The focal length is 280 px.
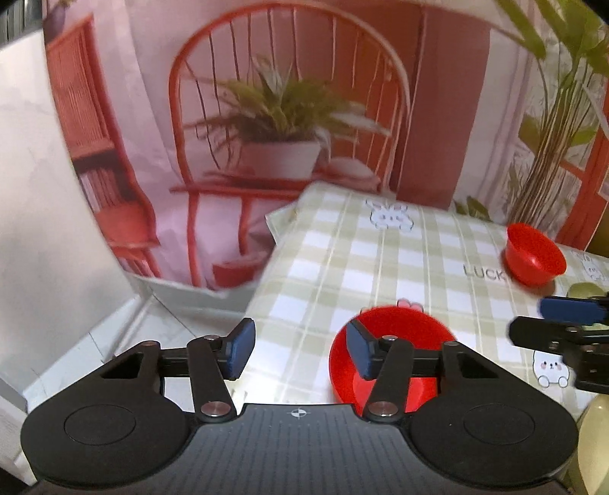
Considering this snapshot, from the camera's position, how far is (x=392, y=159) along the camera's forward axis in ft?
1.553

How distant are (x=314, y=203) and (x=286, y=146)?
12.0 cm

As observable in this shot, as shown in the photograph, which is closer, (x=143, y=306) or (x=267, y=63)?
(x=267, y=63)

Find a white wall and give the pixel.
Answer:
[45, 190]

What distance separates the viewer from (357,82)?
37.1 centimetres

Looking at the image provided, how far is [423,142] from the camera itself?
0.430 metres

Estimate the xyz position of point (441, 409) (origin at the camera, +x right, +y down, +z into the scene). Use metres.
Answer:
(0.034, 0.036, 0.054)

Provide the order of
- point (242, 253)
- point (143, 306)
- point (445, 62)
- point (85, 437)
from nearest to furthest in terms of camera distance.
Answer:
point (85, 437)
point (445, 62)
point (242, 253)
point (143, 306)

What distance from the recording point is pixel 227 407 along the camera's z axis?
6.0 cm

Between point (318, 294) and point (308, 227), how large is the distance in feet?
0.425

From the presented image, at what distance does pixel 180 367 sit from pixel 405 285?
0.303 metres

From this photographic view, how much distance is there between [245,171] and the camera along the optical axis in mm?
541

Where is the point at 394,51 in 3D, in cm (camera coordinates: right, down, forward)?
(14.1, -29.9, 31.8)

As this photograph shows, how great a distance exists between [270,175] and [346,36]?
0.303 meters

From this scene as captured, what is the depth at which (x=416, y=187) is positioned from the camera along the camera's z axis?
1.652 feet

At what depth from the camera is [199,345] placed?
0.093m

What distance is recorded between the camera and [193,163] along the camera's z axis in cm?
52.4

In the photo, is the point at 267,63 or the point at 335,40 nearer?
the point at 335,40
